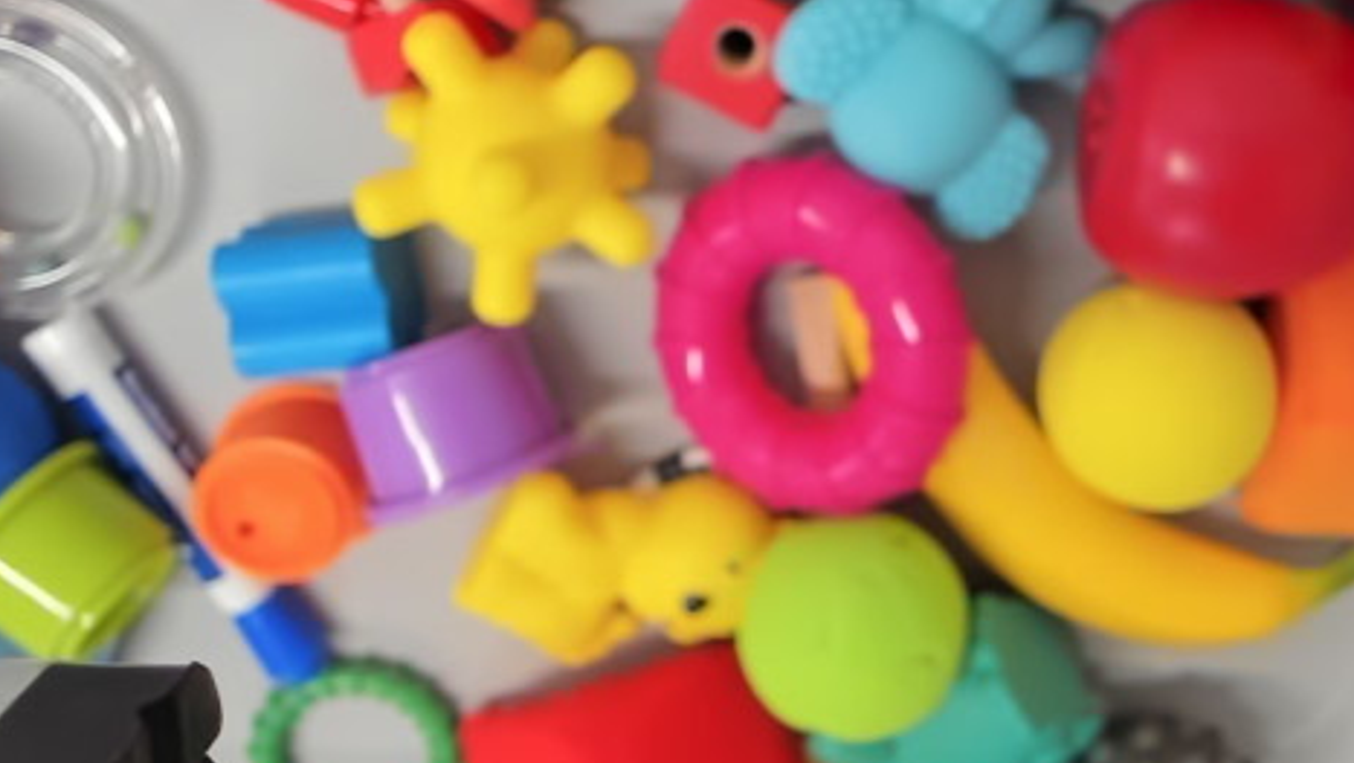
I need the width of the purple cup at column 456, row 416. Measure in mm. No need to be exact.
Approx. 50 millimeters
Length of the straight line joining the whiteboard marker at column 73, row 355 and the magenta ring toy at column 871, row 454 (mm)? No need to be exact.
Approx. 213 millimeters
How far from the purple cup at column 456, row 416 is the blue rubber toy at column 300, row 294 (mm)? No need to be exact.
Approx. 50 millimeters
